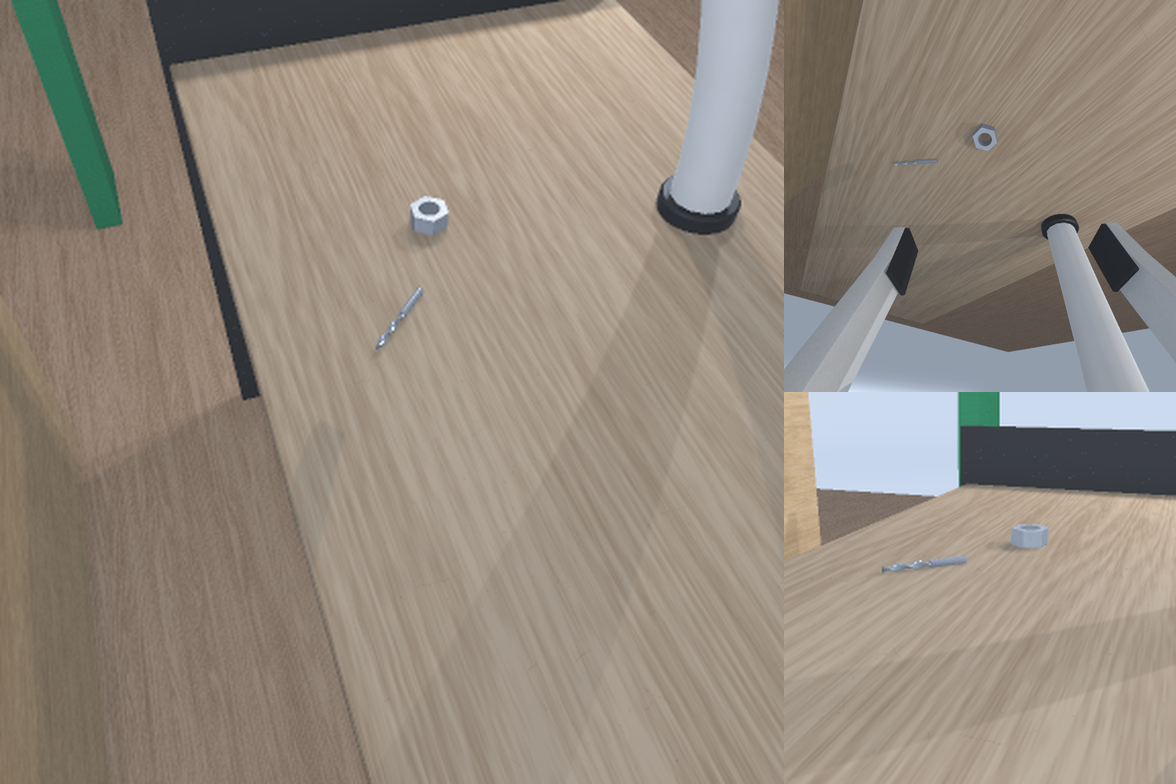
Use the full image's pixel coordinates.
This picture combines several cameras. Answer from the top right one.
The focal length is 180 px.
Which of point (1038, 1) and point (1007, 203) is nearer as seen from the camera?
point (1038, 1)

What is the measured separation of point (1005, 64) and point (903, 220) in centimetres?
43.5

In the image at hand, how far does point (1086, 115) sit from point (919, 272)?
2.327ft

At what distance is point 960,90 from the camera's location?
289 mm

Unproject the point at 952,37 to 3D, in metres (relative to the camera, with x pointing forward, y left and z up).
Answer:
(0.249, 0.038, 0.218)

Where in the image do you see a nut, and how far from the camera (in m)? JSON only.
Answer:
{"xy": [985, 143], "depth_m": 0.334}

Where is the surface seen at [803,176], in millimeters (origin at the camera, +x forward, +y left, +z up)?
(1081, 1055, 119)

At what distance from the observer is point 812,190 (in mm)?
1505

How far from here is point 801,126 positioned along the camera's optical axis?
32.92 inches

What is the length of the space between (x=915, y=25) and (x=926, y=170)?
0.230 m

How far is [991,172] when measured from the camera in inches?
15.15

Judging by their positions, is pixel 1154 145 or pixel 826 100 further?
pixel 826 100

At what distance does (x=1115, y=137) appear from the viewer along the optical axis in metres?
0.321

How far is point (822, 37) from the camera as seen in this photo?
2.199 feet

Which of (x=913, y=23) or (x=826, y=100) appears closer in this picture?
(x=913, y=23)

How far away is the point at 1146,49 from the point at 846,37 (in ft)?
3.511

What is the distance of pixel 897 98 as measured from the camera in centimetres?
30.3

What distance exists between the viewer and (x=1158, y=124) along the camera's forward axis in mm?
302
